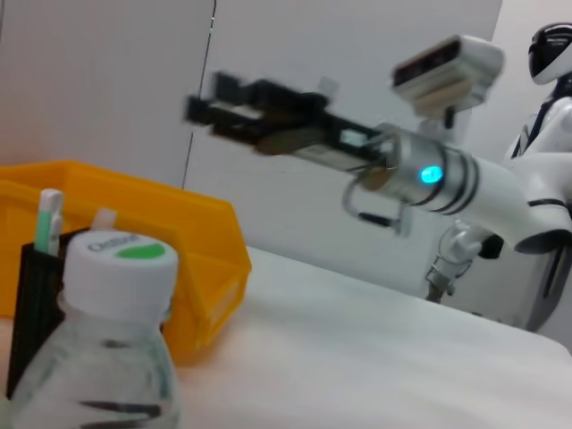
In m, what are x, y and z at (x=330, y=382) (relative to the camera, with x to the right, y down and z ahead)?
(0.045, 0.148, 0.487)

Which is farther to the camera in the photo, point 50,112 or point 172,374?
point 50,112

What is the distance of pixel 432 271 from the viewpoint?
2095mm

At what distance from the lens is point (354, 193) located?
81.5 cm

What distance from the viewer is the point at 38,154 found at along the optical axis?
21.30 inches

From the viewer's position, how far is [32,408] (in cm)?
15.1

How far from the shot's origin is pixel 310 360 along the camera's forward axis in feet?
1.70

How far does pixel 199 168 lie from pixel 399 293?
0.36 meters

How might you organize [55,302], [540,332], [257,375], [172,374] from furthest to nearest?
[540,332], [257,375], [55,302], [172,374]

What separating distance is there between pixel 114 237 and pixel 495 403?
0.46 meters

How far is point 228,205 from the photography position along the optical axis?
0.54 m

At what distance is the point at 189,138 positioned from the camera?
2.793 ft

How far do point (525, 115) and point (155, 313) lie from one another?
262.2cm

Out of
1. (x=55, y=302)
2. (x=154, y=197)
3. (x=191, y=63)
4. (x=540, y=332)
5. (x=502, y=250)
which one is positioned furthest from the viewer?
(x=502, y=250)

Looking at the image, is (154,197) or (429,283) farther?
(429,283)

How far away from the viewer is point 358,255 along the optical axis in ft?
2.72

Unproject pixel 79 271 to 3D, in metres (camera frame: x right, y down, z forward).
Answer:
(-0.055, 0.015, 0.150)

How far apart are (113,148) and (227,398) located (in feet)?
1.20

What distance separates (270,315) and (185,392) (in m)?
0.19

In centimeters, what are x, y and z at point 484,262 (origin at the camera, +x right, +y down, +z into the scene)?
(94.9, 21.1, 254.2)

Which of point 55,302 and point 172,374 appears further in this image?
point 55,302

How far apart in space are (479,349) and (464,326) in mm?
70

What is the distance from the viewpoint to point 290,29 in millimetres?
789
